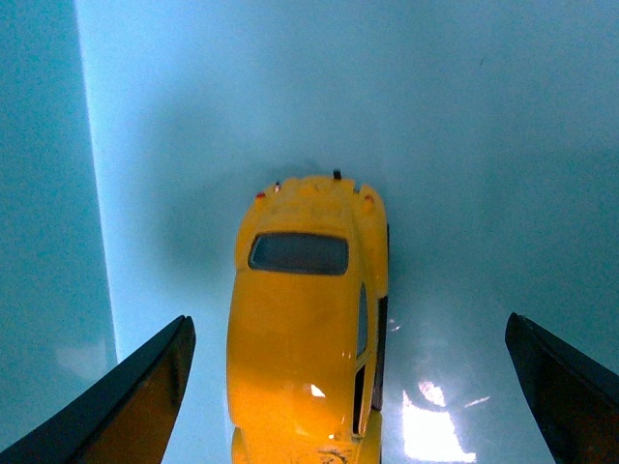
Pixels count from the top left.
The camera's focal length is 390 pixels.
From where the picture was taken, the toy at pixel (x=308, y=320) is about 9.2cm away.
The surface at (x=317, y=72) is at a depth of 13.8cm.
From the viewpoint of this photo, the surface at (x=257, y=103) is 14.4cm away.
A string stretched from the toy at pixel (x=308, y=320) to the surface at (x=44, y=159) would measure 11.4cm.
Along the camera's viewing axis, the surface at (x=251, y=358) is 9.3cm out.
